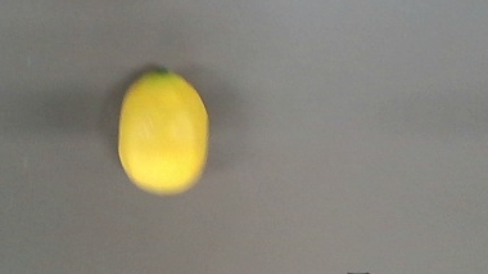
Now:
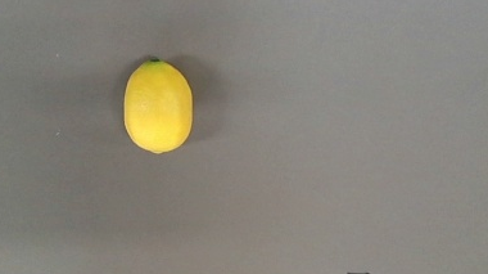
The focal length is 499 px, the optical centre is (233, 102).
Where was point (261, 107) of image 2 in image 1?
[288, 129]
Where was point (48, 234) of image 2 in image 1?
out of view
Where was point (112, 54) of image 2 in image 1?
[102, 60]
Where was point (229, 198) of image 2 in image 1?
[242, 239]
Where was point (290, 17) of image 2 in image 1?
[331, 18]
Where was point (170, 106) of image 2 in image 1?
[182, 130]
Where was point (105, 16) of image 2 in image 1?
[95, 10]
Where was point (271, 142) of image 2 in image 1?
[298, 171]
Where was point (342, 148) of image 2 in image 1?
[382, 179]
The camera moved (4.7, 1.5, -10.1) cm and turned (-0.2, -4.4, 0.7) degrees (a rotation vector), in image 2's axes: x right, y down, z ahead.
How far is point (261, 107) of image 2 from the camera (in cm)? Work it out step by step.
Same point in image 1: (288, 129)
Lens distortion: small
Without the rotation = (288, 129) rotated by (0.2, 4.4, -0.7) degrees = (328, 127)
Parallax in x = 328 - 261 = 67 px
Pixels from centre = 328 - 233 = 95 px
Depth = (focal length * move right - pixels from centre * move ahead) / parallax = (499 * 4.7 - 95 * (-10.1)) / 67 = (2345.3 - (-959.5)) / 67 = 3304.8 / 67 = 49.3 cm
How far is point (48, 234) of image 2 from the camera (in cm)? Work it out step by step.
Same point in image 1: out of view, so can't triangulate
Estimated depth ~ 54.8 cm
